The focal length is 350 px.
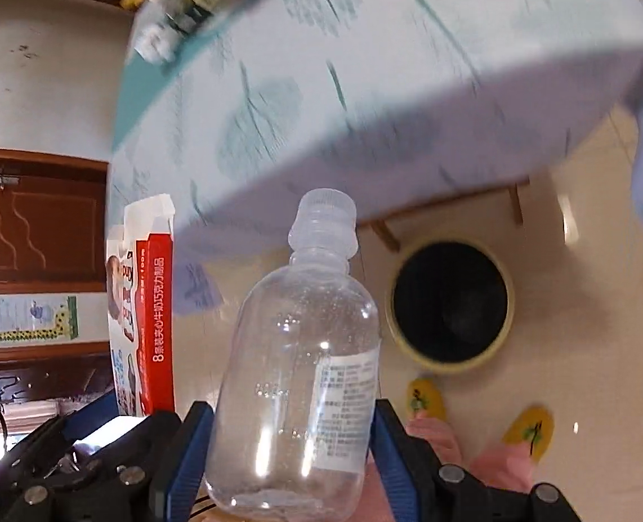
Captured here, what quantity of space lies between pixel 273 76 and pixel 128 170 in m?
0.298

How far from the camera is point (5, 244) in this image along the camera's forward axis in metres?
1.431

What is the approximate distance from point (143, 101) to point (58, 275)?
1.874m

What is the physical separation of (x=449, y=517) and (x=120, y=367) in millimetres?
181

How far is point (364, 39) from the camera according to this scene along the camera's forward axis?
7.94 inches

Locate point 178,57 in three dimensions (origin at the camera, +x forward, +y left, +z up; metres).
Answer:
(0.379, 0.180, 0.284)

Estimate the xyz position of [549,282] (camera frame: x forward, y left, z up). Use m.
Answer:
(0.637, -0.501, -0.026)

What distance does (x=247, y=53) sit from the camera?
28.0 centimetres

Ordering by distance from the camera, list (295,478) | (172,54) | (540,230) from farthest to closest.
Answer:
(540,230) > (172,54) > (295,478)

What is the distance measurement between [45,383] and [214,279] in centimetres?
187.9

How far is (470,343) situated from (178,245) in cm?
64.0

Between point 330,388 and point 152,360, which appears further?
point 152,360

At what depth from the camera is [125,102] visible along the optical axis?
500 mm

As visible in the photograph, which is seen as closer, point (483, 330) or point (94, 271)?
point (483, 330)

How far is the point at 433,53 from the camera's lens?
172 millimetres

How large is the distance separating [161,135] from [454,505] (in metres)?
0.437

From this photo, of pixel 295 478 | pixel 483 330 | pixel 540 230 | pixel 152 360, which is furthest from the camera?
pixel 483 330

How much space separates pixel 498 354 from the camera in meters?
0.690

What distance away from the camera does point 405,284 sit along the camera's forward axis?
0.655m

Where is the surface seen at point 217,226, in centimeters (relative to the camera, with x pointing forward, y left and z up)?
(33.3, 10.3, 3.7)

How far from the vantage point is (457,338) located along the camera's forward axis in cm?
74.5

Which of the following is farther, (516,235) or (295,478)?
(516,235)

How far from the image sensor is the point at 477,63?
15.6 centimetres
